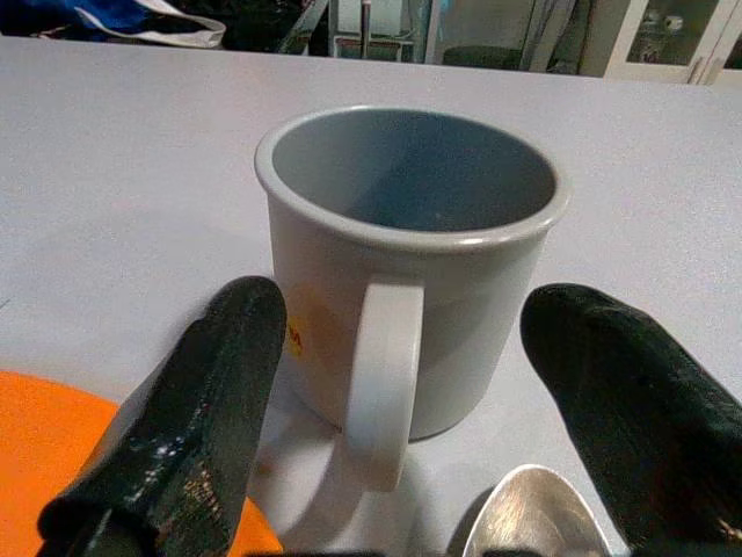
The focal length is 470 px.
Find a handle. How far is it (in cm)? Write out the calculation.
Location: (390, 330)
Opposite edges: (369, 487), (397, 278)
Apparent size = √((397 − 369)² + (487 − 278)²) = 211 px
Actual size ≈ 4.3 cm
Depth = focal length × actual size / apparent size = 470 × 4.3 / 211 = 9.6 cm
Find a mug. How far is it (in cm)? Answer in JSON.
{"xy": [413, 217], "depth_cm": 17.6}
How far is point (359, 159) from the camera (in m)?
0.162
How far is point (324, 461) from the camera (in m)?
0.140
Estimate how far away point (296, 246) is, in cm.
11.5
